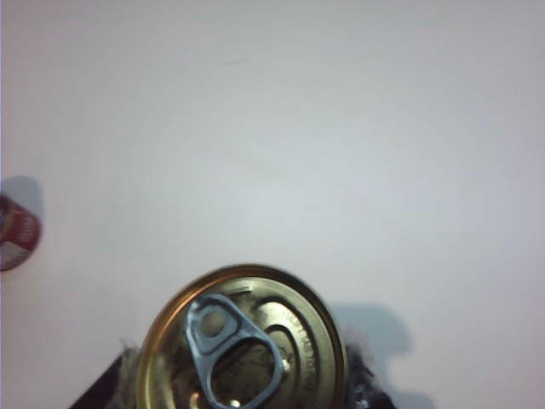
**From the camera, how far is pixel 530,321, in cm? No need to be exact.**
25 cm

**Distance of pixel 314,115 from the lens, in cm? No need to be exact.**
34 cm

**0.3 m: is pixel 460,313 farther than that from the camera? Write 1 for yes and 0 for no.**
0

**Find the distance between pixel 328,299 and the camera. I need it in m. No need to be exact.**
0.27 m

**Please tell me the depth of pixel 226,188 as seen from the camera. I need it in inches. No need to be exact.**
12 in

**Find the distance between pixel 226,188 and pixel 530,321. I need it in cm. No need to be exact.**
23 cm

